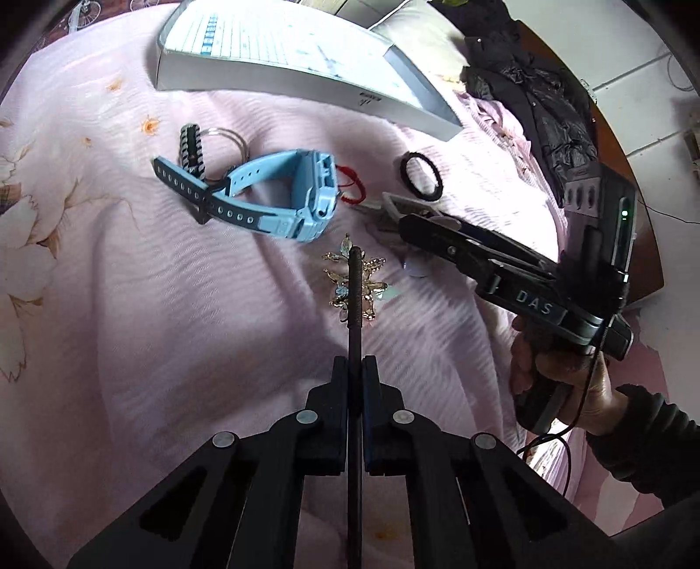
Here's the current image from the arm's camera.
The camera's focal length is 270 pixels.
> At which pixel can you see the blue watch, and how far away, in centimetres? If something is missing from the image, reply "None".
(280, 197), 16.7cm
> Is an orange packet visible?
no
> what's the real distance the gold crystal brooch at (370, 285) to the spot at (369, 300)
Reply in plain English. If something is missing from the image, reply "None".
Just about 1.1cm.
